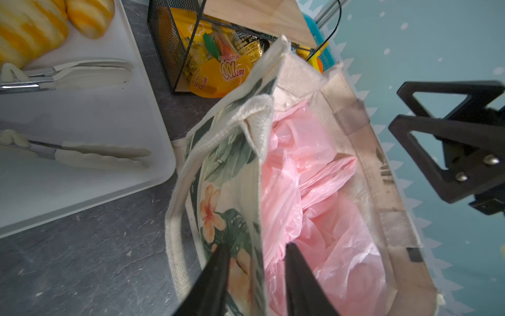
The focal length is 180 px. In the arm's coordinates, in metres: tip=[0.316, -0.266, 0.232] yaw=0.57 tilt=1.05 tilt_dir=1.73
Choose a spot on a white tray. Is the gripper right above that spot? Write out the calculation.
White tray: at (46, 190)
Where the gripper would land: (165, 250)
Error right in the picture ≈ -0.141 m
Error up in the picture ≈ 0.061 m
Picture right, in the arm's axes = (cos(yaw), sin(yaw)) = (cos(0.57), sin(0.57)) = (0.842, 0.540)
Picture up, in the arm's axes = (-sin(yaw), cos(yaw)) = (-0.540, 0.842)
Move = error right · picture right + error up · picture up = -0.141 · (0.842, 0.540) + 0.061 · (-0.540, 0.842) = (-0.152, -0.025) m
Goal = tip + move = (0.316, -0.266) + (-0.152, -0.025) = (0.164, -0.291) m
Distance to move = √((-0.152)² + (-0.025)²) = 0.154 m
Lined up (within 0.02 m)? 0.154 ≥ 0.02, so no
